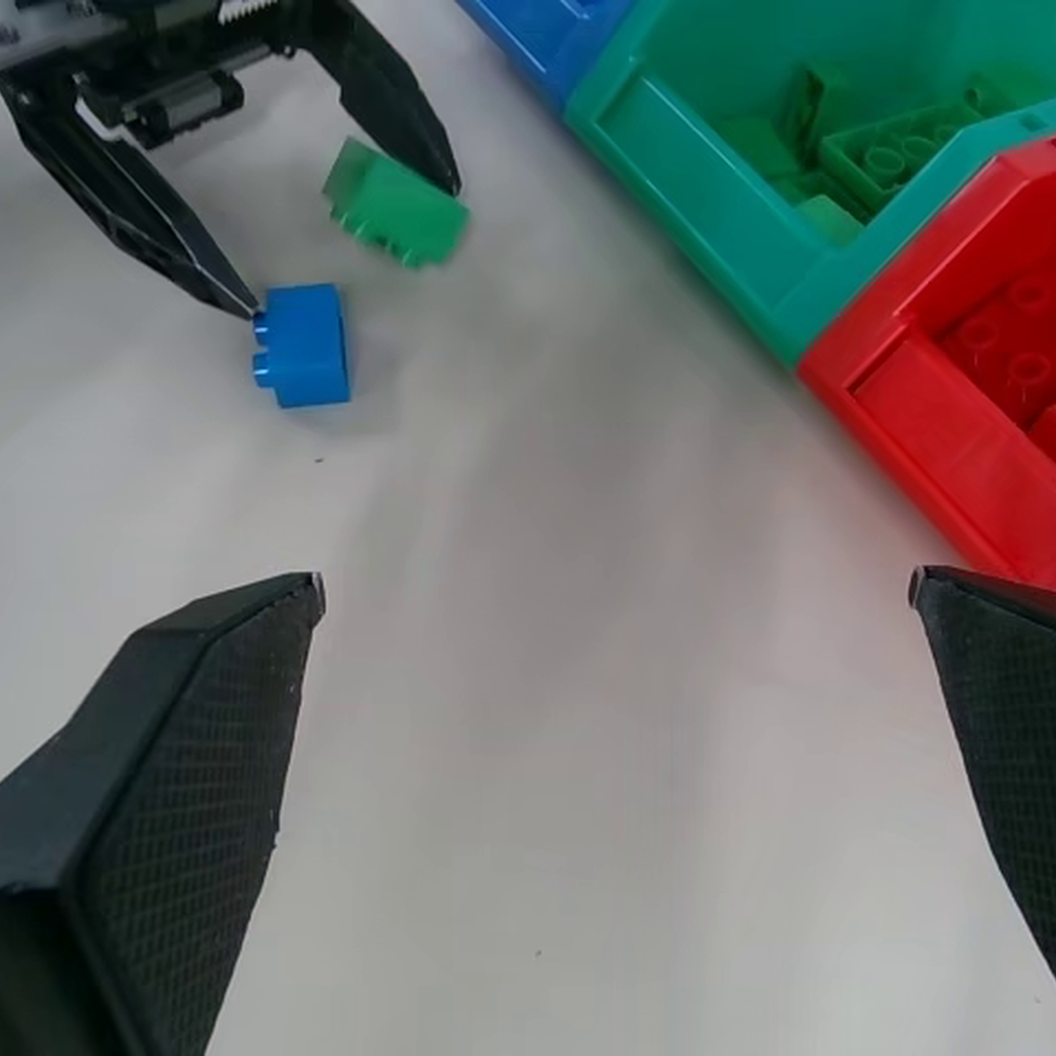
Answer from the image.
Q1. What's the actual width across the green block @ 386,207? Give it in millimeters. Return JSON.
A1. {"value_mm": 25}

Q2. What would the green block @ 386,207 measure tip to tip? Give it in millimeters. Return JSON.
A2. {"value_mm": 43}

